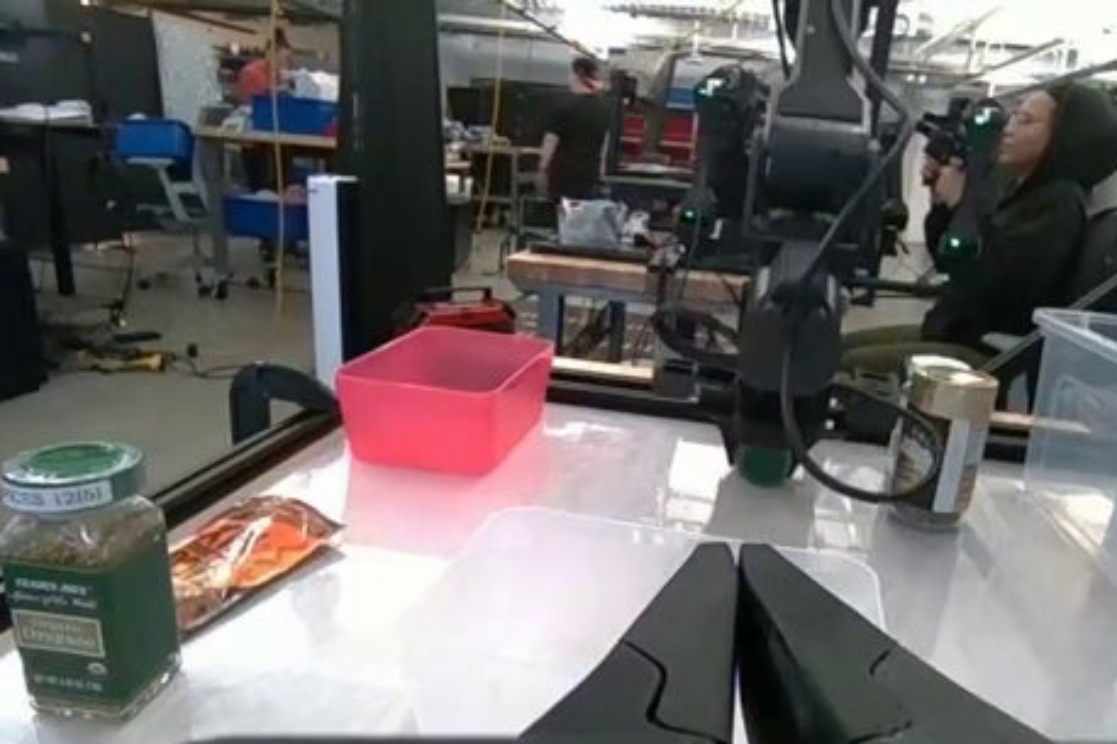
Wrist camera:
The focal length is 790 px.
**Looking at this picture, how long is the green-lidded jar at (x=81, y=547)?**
4 in

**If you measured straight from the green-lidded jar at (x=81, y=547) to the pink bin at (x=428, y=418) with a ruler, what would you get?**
11 in

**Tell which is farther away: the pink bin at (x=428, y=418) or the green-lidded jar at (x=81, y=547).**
the pink bin

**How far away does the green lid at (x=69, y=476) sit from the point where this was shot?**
11 in

